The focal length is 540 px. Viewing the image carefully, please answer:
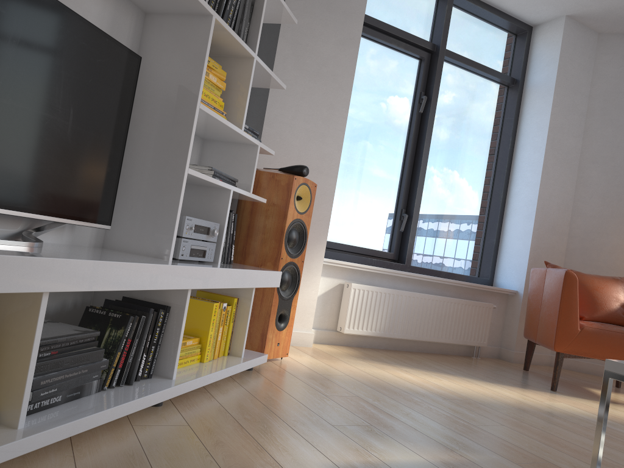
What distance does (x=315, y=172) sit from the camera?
358 centimetres

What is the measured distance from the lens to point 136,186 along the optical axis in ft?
6.76

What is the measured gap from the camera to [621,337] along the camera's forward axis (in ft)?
11.3

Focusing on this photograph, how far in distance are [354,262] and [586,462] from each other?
2.30 metres

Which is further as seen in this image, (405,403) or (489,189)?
(489,189)

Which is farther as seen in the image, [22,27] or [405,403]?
[405,403]

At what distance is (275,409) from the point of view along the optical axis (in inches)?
81.3

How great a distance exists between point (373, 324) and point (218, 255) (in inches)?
72.1

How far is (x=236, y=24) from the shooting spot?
2.31 meters

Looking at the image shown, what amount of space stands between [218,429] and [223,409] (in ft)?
0.73

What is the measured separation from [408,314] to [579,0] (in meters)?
2.90

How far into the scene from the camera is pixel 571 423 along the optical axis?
2.67 m

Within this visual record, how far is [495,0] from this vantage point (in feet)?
15.0

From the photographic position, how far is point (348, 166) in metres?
4.23

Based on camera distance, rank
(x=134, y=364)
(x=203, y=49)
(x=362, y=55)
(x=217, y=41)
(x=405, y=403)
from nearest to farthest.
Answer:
1. (x=134, y=364)
2. (x=203, y=49)
3. (x=217, y=41)
4. (x=405, y=403)
5. (x=362, y=55)

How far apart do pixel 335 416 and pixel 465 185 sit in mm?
3194

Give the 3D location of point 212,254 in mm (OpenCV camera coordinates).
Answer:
(-427, 88, 2316)

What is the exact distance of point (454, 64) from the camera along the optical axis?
184 inches

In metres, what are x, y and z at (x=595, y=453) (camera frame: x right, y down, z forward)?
(0.84, 0.65, 1.60)

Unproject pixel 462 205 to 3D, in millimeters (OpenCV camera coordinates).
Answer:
(1334, -257, 4799)

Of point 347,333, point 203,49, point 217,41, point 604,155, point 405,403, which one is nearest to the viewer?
point 203,49

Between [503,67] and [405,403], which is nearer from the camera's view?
[405,403]

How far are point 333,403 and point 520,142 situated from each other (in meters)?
3.47
